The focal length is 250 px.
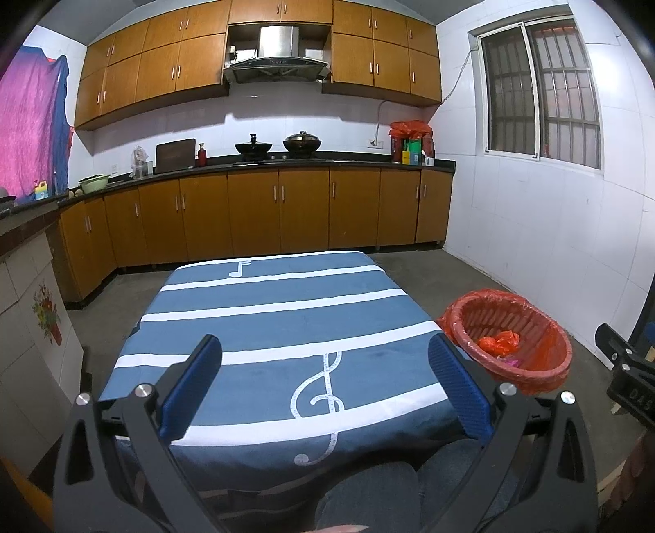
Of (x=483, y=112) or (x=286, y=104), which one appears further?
(x=286, y=104)

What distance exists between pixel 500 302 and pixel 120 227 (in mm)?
2383

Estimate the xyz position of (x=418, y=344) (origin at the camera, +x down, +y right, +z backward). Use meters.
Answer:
(0.121, 0.145, -0.364)

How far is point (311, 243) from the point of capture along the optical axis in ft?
6.548

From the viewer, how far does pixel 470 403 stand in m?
0.069

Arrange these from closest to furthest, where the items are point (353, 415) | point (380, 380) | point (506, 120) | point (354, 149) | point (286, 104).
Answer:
1. point (353, 415)
2. point (380, 380)
3. point (506, 120)
4. point (286, 104)
5. point (354, 149)

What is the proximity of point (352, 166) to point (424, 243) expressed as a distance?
107.9 centimetres

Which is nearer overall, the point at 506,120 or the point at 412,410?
the point at 412,410

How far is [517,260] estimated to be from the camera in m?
1.436

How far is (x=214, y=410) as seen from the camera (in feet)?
0.800

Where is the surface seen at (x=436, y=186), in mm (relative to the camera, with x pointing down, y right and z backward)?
(-731, 990, -2016)

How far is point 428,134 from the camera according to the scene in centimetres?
213.5

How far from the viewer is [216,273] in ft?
1.967

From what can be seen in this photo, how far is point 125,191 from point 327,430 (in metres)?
2.140

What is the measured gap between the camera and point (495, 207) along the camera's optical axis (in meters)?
1.584

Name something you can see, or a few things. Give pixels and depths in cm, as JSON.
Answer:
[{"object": "blue striped cloth", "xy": [287, 320], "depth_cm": 42.7}]

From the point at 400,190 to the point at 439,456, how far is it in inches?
79.13

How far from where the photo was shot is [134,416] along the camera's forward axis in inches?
1.92
